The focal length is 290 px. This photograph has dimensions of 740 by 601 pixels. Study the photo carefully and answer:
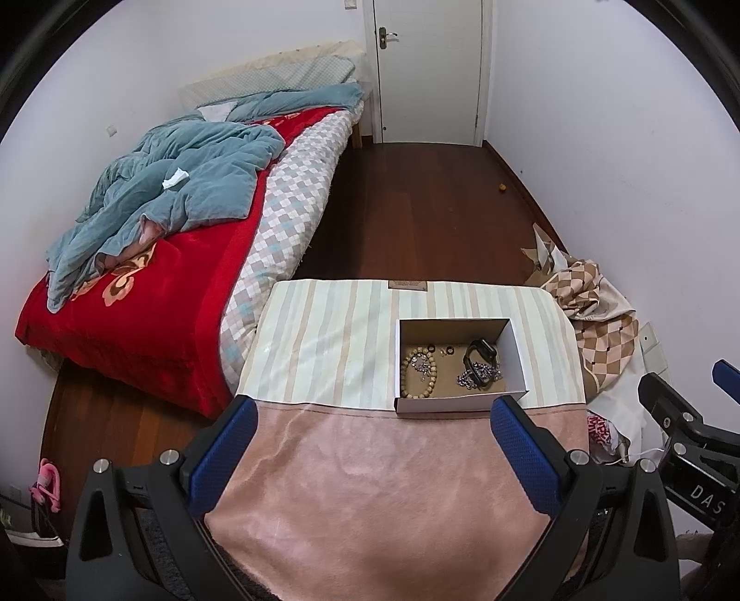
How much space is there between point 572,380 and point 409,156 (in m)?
1.959

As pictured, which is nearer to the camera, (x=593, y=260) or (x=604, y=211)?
(x=604, y=211)

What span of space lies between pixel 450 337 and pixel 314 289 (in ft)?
0.885

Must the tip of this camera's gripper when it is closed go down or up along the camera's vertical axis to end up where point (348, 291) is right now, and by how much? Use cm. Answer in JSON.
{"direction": "up", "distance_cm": 7.9}

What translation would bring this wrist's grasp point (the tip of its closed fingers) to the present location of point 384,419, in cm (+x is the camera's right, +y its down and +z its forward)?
(1.7, 11.5, 25.7)

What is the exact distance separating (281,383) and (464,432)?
289 mm

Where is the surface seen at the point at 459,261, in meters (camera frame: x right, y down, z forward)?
(0.381, -0.231, 1.191)

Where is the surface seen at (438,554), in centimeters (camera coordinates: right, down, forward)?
(8.5, 31.3, 26.3)

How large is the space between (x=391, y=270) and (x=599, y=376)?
882 millimetres

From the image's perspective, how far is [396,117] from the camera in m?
1.861

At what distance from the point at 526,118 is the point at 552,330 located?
5.052 ft

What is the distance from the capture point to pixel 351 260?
3.999ft

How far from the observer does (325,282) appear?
0.544 m

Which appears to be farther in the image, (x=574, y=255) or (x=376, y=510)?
(x=574, y=255)

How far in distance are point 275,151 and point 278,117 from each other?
2.661ft

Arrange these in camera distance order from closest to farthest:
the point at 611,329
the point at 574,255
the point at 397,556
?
the point at 397,556 → the point at 611,329 → the point at 574,255

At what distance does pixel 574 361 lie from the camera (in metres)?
0.418

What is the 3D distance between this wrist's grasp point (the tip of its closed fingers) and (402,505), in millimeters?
286

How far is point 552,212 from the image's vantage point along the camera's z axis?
118.6 cm

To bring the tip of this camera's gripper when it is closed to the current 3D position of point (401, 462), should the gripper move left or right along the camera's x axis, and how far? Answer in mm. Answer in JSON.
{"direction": "right", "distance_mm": 38}

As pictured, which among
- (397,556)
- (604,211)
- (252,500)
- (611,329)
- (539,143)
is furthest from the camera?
(539,143)

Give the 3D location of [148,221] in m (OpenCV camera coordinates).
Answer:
(-0.623, -0.257, 0.570)

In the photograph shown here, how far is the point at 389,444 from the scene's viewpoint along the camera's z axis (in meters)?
0.364

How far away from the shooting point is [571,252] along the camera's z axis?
1064 millimetres

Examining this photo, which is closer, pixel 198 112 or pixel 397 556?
pixel 397 556

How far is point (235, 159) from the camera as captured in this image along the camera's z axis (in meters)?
0.658

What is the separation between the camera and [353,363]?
43.9 cm
